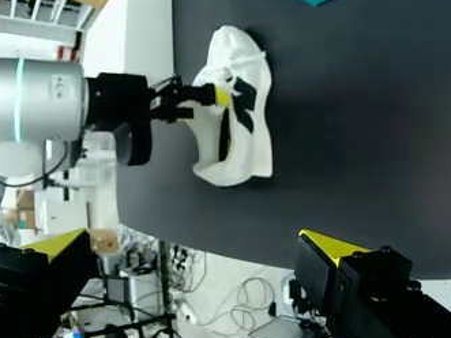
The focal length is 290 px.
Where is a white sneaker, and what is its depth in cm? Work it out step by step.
Position in the image: (237, 70)
Edges: (192, 106), (264, 105)
Size in pixels = sqrt((264 - 192)**2 + (106 - 105)**2) = 72 px
Physical size ~ 12.0 cm
Depth = focal length * physical size / size in pixels = 290 * 12.0 / 72 = 48.3 cm
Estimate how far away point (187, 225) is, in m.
0.638
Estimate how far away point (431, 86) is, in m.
0.262
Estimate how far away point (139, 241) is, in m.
2.217
